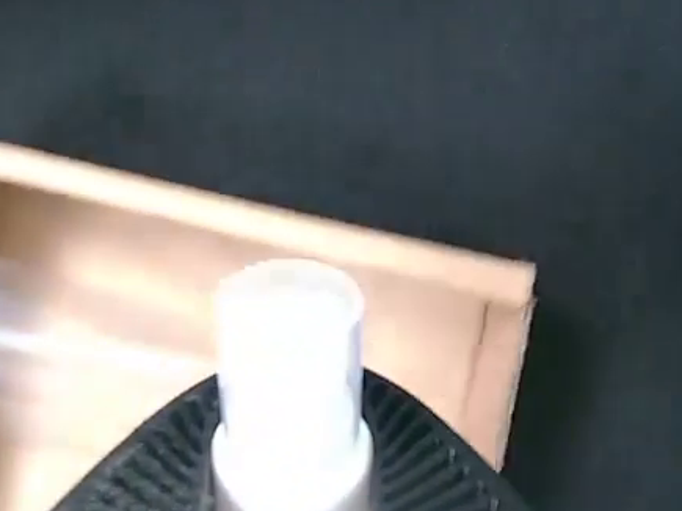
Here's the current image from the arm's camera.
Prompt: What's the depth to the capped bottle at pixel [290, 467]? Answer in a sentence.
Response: It's roughly 0.102 m from the lens.

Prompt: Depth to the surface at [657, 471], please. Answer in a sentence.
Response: The camera is 0.191 m from the surface at [657, 471].

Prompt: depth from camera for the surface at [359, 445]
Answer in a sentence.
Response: That's 0.108 m.

